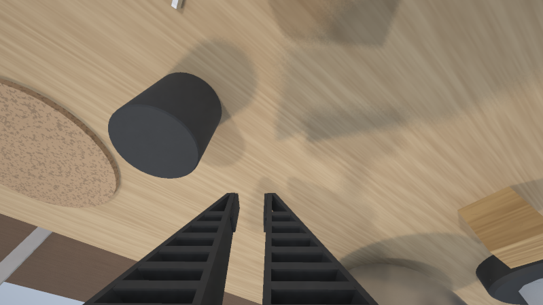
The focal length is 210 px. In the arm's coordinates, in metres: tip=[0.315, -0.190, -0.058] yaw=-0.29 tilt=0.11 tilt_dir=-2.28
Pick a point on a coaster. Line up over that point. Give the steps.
Coaster: at (43, 149)
Going straight down, the gripper lands at: (259, 151)
Gap right in the picture: about -0.137 m
Gap up in the picture: about 0.000 m
Picture right, in the arm's axes = (cos(yaw), sin(yaw)) = (cos(-0.29), sin(-0.29)) = (0.958, -0.286)
Picture up, in the arm's axes = (-sin(yaw), cos(yaw)) = (0.286, 0.958)
Move = gap right * picture right + gap up * picture up = -0.137 * (0.958, -0.286) + 0.000 * (0.286, 0.958) = (-0.131, 0.039) m
Target = tip + move = (0.315, -0.190) + (-0.131, 0.039) = (0.184, -0.151) m
Distance to move = sqrt((-0.131)^2 + 0.039^2) = 0.137 m
Lined up already (within 0.02 m)? 0.137 >= 0.02, so no
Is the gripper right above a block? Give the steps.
Block: at (512, 228)
Going straight down, the gripper lands at: (259, 151)
Gap right in the picture: about 0.154 m
Gap up in the picture: about -0.034 m
Picture right, in the arm's axes = (cos(yaw), sin(yaw)) = (cos(-0.29), sin(-0.29)) = (0.958, -0.286)
Picture up, in the arm's axes = (-sin(yaw), cos(yaw)) = (0.286, 0.958)
Move = gap right * picture right + gap up * picture up = 0.154 * (0.958, -0.286) + (-0.034) * (0.286, 0.958) = (0.138, -0.077) m
Target = tip + move = (0.315, -0.190) + (0.138, -0.077) = (0.453, -0.267) m
Distance to move = sqrt(0.138^2 + (-0.077)^2) = 0.158 m
Lined up (within 0.02 m)? 0.158 >= 0.02, so no
